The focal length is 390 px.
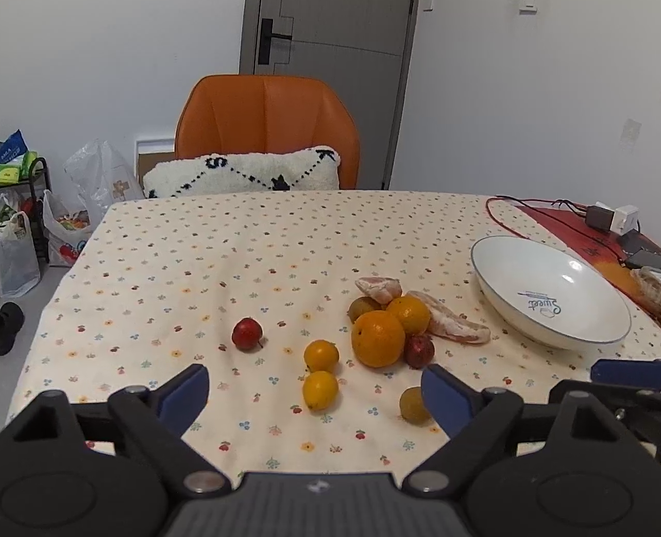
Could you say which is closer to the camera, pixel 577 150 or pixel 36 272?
pixel 577 150

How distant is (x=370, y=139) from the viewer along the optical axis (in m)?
2.03

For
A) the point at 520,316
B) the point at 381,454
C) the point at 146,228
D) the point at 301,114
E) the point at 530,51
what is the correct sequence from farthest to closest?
the point at 530,51, the point at 301,114, the point at 146,228, the point at 520,316, the point at 381,454

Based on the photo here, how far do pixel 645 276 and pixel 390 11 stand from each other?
1.83 m

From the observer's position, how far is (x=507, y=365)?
11.91 inches

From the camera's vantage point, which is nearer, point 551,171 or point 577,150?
point 577,150

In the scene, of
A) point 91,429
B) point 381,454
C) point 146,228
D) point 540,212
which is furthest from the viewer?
point 540,212

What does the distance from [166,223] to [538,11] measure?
1386 millimetres

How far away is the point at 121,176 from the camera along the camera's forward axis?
4.879ft

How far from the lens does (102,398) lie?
220mm

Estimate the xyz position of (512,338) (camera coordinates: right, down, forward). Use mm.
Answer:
(178, 66, 339)

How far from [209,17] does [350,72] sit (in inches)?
30.01

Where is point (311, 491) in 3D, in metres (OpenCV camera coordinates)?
(-0.003, 0.037, 0.056)

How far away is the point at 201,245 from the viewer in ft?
1.37

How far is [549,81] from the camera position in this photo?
103.2 centimetres

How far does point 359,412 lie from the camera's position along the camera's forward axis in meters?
0.25

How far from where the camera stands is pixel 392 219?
1.802 ft

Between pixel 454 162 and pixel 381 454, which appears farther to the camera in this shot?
pixel 454 162

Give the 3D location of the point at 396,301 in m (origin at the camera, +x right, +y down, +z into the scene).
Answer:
(0.055, 0.028, 0.315)

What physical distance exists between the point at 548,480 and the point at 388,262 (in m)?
0.39

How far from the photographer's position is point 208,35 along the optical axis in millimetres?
1480

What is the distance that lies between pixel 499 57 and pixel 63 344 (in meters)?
1.58

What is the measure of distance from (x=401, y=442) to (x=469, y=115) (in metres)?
1.55
